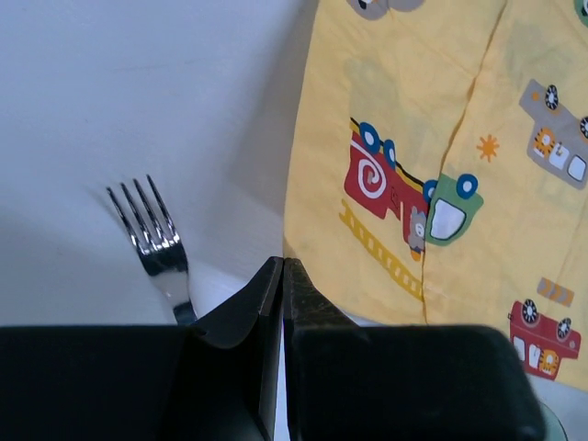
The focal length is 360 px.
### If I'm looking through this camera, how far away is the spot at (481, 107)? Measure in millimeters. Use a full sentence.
The distance between the lens and the spot at (481, 107) is 251 mm.

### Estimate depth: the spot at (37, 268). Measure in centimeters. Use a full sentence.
The spot at (37, 268) lies at roughly 18.4 cm from the camera.

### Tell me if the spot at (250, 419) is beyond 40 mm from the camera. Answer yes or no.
Yes.

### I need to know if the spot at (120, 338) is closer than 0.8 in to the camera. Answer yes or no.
No.

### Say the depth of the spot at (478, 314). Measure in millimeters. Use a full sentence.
Measured from the camera, the spot at (478, 314) is 268 mm away.

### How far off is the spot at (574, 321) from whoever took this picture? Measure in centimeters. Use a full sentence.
From the lens, the spot at (574, 321) is about 30.6 cm away.

